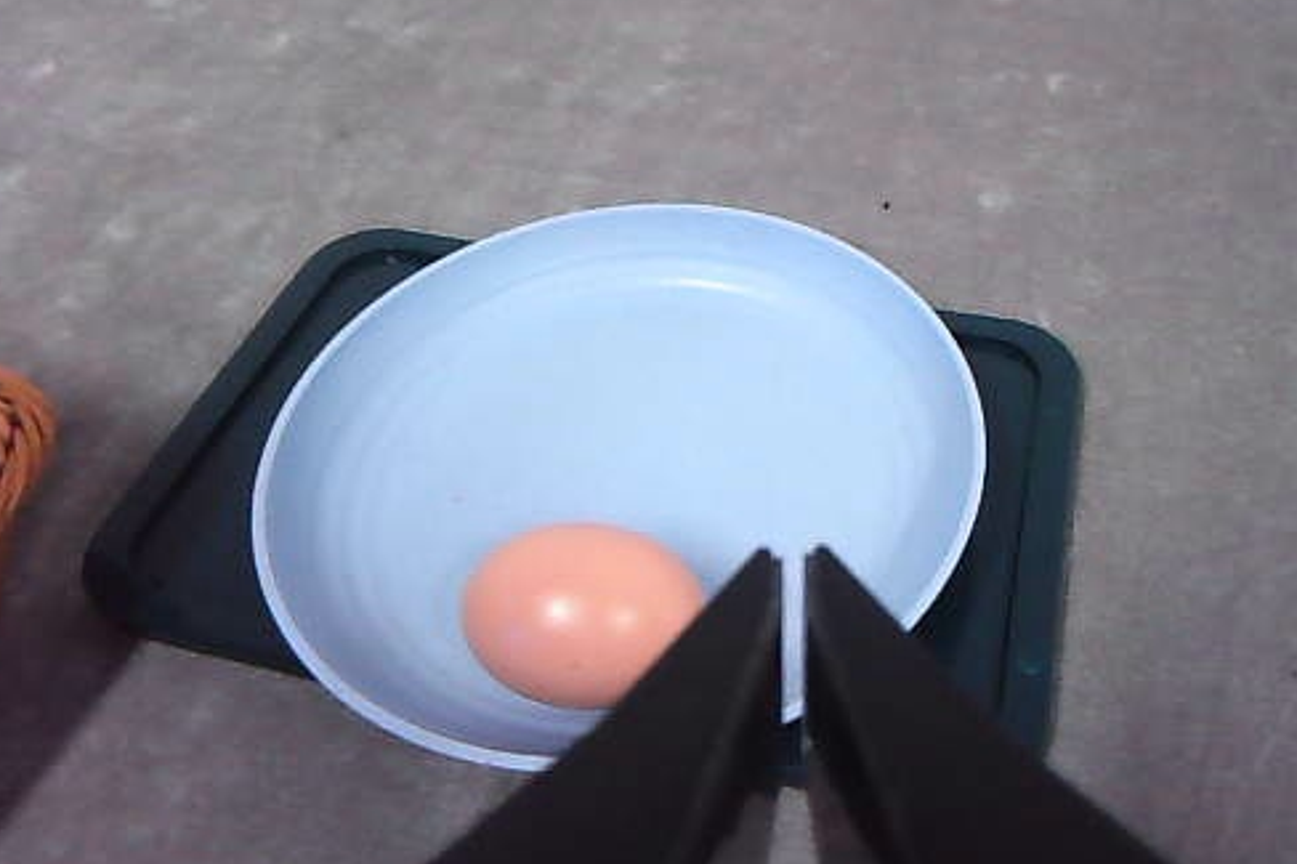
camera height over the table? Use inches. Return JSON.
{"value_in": 11.4}
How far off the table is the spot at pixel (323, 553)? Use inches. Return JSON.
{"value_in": 0.7}
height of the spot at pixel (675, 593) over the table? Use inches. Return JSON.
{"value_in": 1.5}
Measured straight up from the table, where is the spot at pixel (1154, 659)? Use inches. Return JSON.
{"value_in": 0.0}
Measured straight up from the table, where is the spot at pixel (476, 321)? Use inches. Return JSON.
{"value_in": 0.7}
